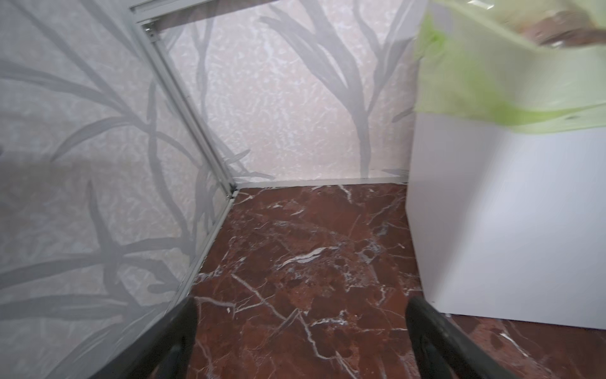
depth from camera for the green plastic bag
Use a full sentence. As far as I can tell, the green plastic bag is 14.1cm from the camera.
